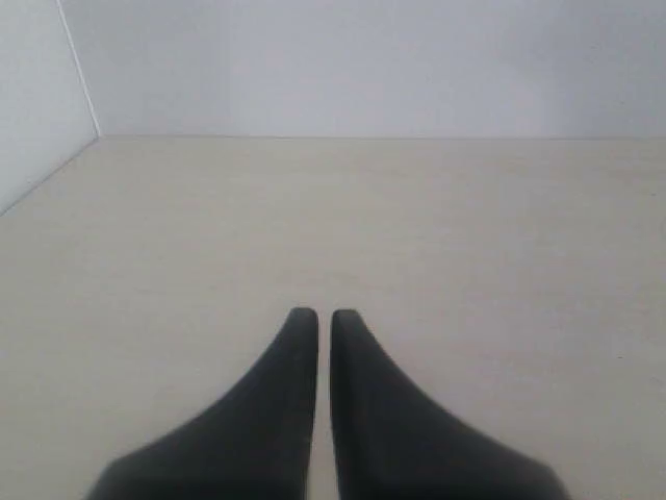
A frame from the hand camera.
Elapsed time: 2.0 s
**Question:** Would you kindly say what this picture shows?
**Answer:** The picture shows two dark gripper fingers in front of an empty, pale surface bordered by light walls.

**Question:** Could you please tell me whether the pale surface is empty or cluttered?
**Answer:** The pale surface is empty.

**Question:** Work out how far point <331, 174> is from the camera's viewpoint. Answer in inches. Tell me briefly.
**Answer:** Roughly 23.2 in from the viewpoint.

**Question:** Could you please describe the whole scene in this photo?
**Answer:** A plain, pale beige surface fills most of the view, with light grey-white walls or panels along the back and the left side. Two dark, tapered gripper fingers reach in from the bottom edge. Nothing else appears to be resting on the surface.

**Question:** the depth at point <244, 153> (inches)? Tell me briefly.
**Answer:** Somewhere near 25.5 in.

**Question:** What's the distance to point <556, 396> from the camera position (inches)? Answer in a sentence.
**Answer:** It's 12.7 in away.

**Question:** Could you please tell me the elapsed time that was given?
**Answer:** The elapsed time given is 2.0 s.

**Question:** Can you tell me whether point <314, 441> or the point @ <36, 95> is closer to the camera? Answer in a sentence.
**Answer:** The nearer one is point <314, 441>.

